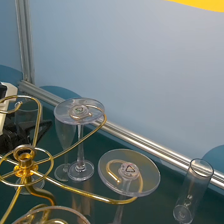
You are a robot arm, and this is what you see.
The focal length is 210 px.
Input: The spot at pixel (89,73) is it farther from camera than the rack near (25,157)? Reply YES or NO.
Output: YES
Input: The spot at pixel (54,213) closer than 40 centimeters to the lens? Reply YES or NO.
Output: YES
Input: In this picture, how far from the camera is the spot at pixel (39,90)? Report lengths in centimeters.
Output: Its depth is about 93.3 centimeters.
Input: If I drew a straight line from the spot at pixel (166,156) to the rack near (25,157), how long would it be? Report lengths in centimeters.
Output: Roughly 53.2 centimeters.
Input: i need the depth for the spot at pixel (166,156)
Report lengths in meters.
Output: 0.689 meters, roughly.
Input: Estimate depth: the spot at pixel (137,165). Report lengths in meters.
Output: The spot at pixel (137,165) sits about 0.244 meters away.
